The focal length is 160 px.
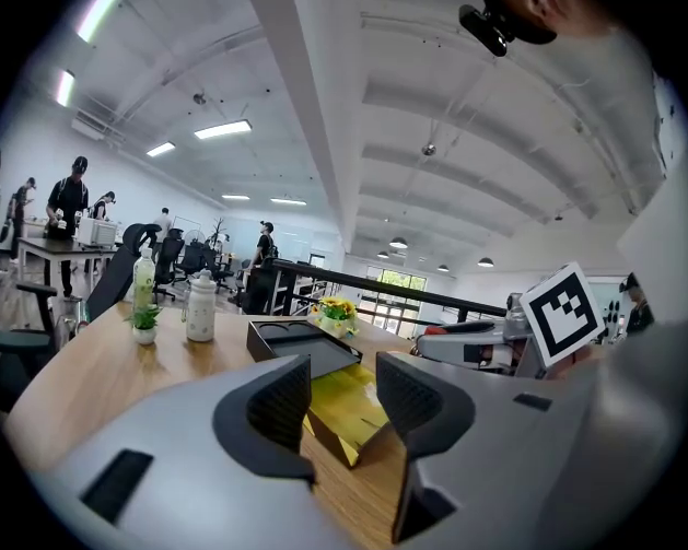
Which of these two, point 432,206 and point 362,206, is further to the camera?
point 362,206

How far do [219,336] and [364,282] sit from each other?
0.92 metres

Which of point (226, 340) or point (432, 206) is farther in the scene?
point (432, 206)

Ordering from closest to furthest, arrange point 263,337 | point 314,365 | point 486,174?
point 314,365
point 263,337
point 486,174

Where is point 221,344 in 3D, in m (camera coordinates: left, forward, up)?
(0.342, 0.381, -0.195)

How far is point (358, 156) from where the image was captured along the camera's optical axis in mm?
3031

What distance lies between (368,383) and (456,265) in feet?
22.64

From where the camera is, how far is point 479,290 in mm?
5017

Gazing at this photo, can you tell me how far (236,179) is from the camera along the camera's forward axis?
456.0 centimetres

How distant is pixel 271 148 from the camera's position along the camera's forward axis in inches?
122.41

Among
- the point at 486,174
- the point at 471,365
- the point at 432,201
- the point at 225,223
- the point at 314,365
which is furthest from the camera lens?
the point at 225,223

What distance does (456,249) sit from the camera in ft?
18.03

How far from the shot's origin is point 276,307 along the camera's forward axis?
144.8 cm

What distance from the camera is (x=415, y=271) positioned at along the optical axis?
6.15m

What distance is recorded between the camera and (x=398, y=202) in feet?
14.33

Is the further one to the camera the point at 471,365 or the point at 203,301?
the point at 203,301

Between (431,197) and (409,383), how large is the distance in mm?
5009

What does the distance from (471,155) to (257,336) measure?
3.96 meters

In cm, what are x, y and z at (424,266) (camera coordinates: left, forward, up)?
(-315.8, 606.6, 34.4)

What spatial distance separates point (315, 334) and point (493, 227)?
6245 mm

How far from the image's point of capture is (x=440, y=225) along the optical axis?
485.0cm

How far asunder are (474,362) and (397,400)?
0.11m

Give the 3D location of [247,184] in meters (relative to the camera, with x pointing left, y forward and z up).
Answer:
(3.289, 4.785, 3.105)
